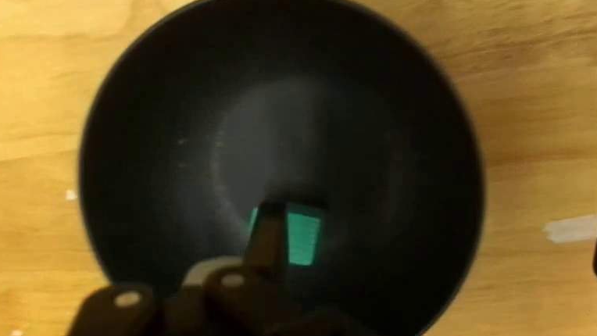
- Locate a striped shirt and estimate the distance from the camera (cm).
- No striped shirt visible.
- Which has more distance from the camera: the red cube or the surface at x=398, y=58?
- Not visible.
- Point to the green cube, then give the depth in cm.
- x=303, y=239, 28.1 cm
